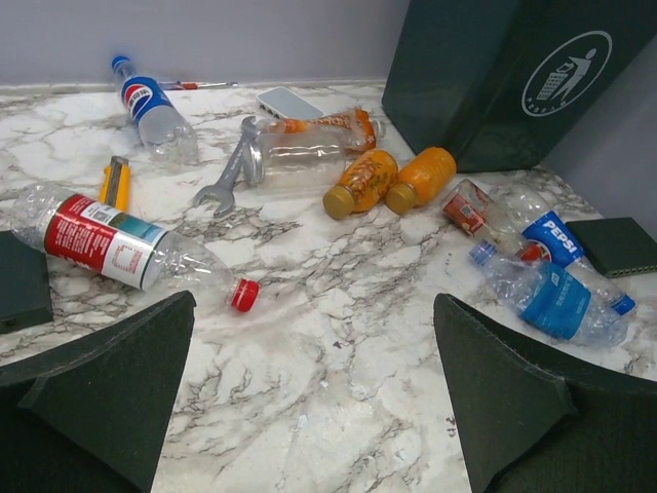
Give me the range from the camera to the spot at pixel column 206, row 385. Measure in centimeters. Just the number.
36.5
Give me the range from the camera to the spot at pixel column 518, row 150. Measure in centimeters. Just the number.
68.5
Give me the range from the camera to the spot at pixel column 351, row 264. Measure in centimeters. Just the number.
50.1
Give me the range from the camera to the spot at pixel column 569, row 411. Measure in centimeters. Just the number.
6.5
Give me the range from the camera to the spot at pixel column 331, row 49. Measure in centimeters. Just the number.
75.9
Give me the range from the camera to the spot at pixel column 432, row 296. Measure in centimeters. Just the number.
49.9
